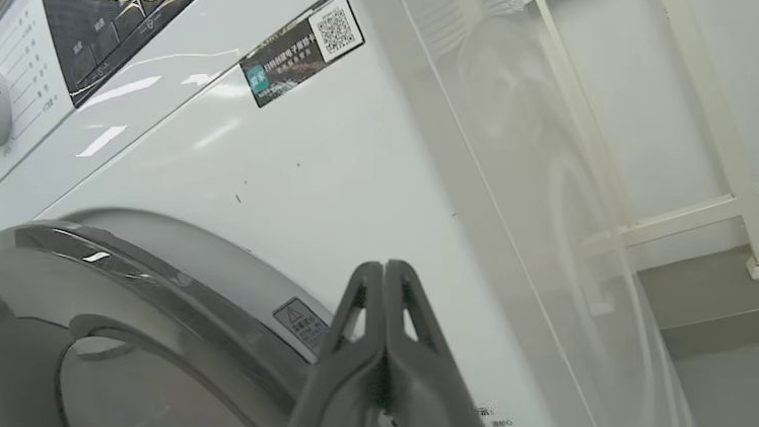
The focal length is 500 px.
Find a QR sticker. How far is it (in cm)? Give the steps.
Position in the image: (339, 37)
Endpoints: (325, 6), (345, 51)
Span in the image = √((345 − 325)² + (51 − 6)²) = 49 px
Actual span ≈ 2.0 cm
Depth = focal length × actual span / span in the image = 500 × 2.0 / 49 = 20.4 cm
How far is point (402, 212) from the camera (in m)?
0.210
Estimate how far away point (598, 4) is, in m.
0.973
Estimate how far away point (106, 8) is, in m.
0.265
